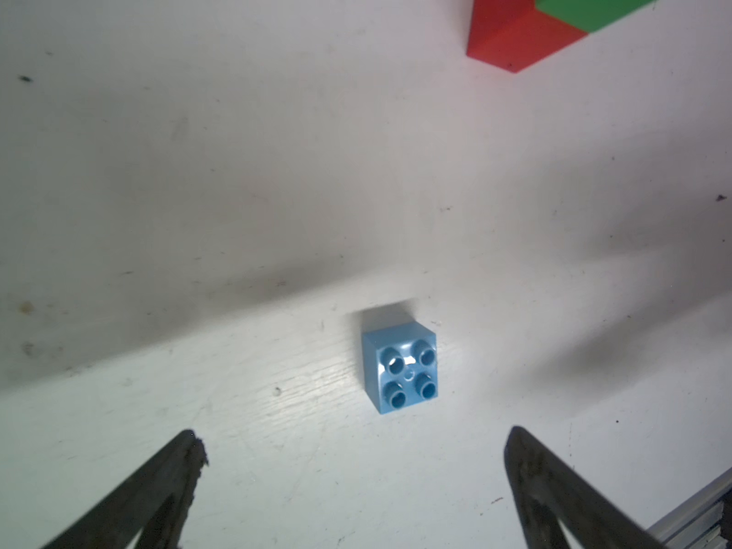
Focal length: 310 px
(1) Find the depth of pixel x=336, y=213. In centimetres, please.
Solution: 14.0
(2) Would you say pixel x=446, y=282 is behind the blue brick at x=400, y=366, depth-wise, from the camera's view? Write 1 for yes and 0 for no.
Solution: 1
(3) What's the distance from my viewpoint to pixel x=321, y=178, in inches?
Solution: 5.3
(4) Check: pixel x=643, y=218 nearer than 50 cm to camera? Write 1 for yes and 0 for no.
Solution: 1
